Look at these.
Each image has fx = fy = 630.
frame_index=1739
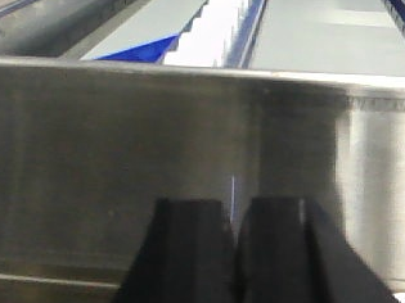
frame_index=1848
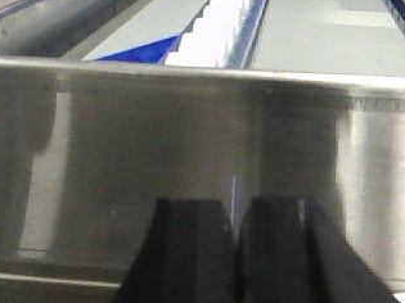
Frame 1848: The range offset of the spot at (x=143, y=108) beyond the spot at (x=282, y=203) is 3 inches.
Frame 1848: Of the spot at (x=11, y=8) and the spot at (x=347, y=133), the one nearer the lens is the spot at (x=347, y=133).
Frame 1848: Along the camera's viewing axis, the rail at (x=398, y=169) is 7 inches out.
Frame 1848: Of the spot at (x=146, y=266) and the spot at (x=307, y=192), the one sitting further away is the spot at (x=307, y=192).
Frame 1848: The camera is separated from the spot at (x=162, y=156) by 7 inches.
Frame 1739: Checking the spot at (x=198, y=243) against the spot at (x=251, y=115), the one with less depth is the spot at (x=198, y=243).
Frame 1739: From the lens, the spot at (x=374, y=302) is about 3 inches away.
